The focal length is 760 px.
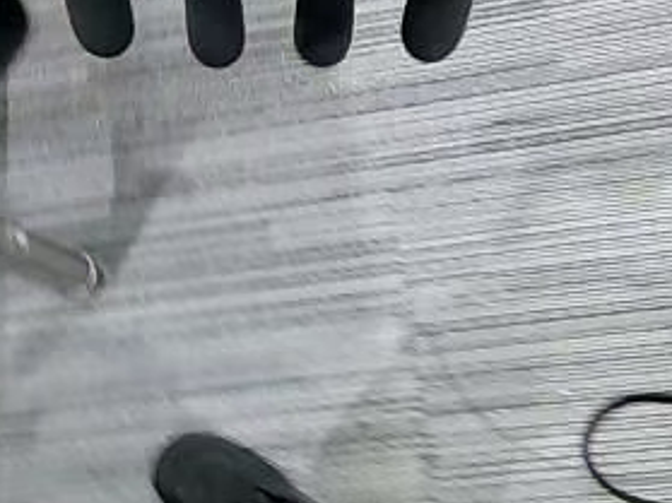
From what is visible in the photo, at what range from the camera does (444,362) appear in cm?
57.4

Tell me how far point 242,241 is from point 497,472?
0.248 metres

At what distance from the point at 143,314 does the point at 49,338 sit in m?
0.080

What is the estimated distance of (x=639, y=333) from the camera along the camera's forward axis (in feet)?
1.881

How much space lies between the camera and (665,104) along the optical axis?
0.597 m

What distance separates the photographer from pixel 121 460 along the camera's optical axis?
573 mm

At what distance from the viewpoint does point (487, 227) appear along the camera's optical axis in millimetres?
586

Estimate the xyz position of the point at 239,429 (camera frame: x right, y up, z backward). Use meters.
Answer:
(-0.072, -0.131, -0.569)

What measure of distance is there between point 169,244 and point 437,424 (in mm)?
242

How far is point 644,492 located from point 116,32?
510 mm

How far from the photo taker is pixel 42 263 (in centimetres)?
56.9

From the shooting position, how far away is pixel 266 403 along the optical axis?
0.572m

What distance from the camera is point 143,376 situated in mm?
579

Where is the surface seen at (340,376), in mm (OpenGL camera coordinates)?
(2, -92, -573)

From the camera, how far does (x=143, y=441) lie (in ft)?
1.876

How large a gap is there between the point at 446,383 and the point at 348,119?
0.706 ft

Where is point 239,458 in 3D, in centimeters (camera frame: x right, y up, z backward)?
(-7.1, -14.9, -55.8)

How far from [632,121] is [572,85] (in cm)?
5.1
